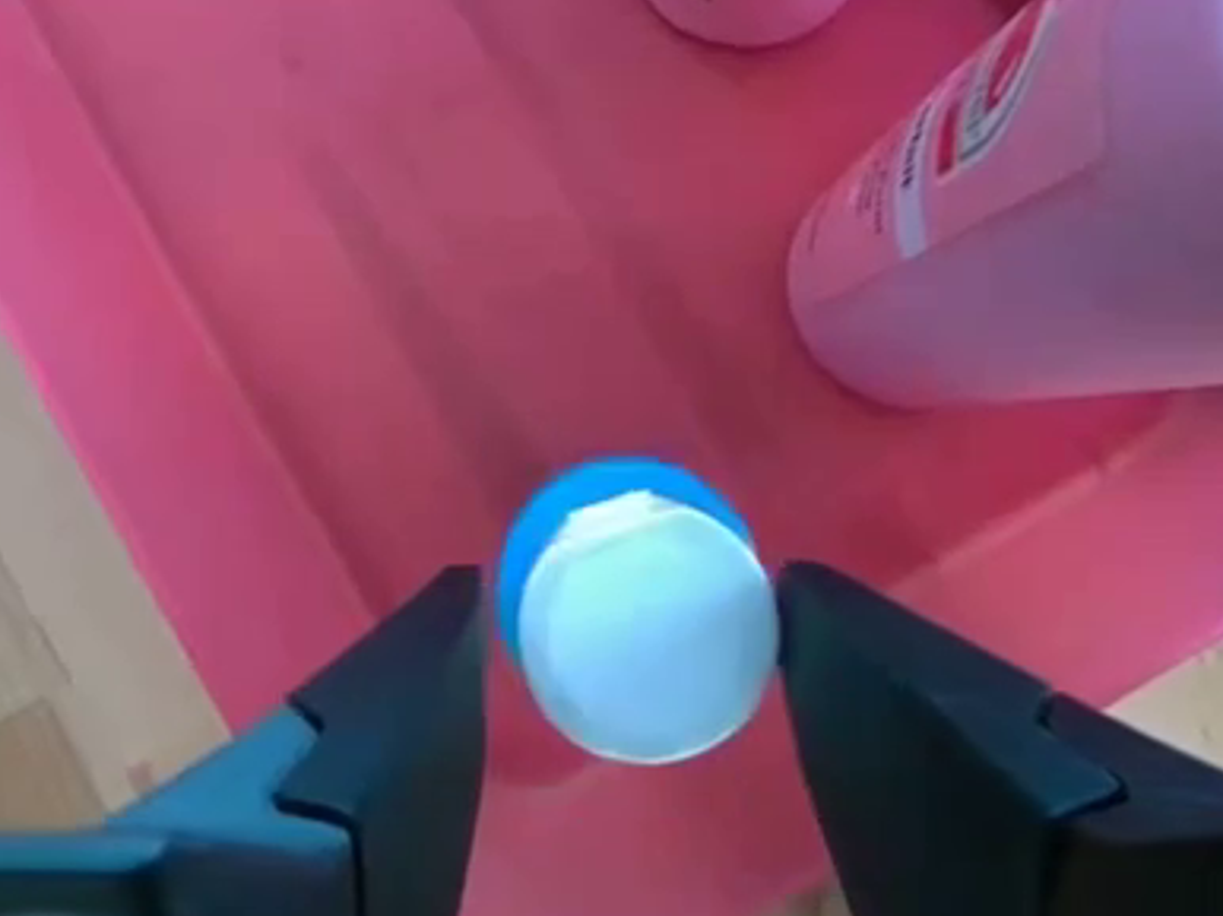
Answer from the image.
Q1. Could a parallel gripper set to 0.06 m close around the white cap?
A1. yes

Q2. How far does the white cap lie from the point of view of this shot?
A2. About 0.103 m.

